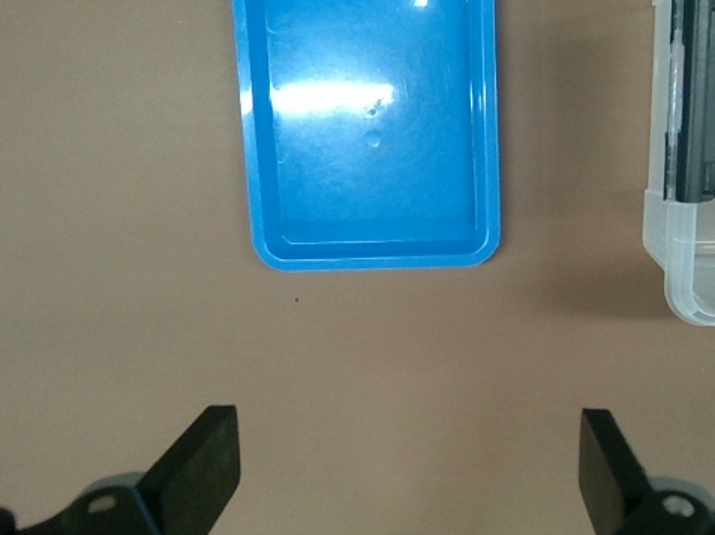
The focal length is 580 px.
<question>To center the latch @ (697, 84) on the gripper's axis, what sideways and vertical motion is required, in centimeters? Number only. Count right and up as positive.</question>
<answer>[20.1, 14.3]</answer>
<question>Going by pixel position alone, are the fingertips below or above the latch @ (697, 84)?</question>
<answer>below</answer>
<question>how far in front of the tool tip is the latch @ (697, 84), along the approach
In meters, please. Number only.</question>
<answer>0.288</answer>
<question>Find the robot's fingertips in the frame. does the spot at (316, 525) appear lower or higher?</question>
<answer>lower</answer>
